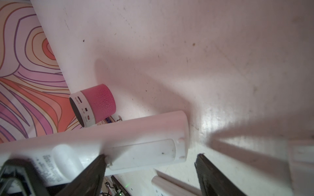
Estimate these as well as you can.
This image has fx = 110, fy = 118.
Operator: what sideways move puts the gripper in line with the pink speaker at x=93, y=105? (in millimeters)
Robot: About 91 millimeters to the left, I think.
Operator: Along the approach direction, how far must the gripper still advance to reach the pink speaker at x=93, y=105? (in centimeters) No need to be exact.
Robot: About 9 centimeters.
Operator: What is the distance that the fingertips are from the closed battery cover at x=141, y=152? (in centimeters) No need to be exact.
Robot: Something like 1 centimeter.
